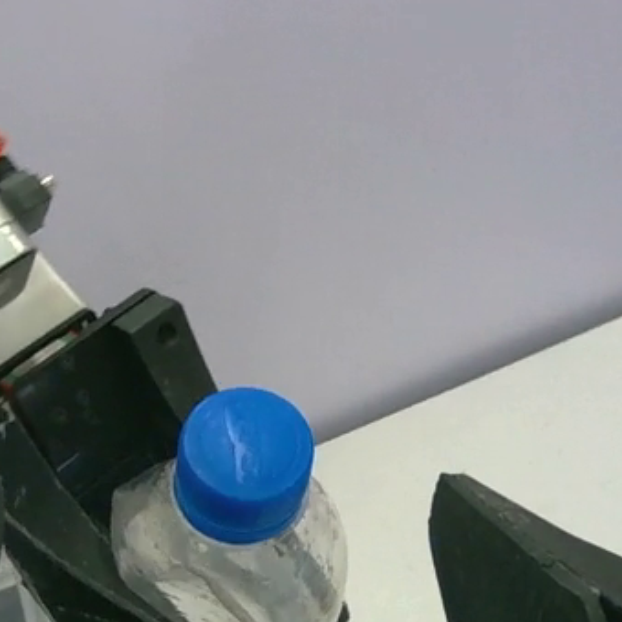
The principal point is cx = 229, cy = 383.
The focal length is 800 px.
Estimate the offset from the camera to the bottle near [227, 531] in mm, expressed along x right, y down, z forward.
(-1, 33, 178)
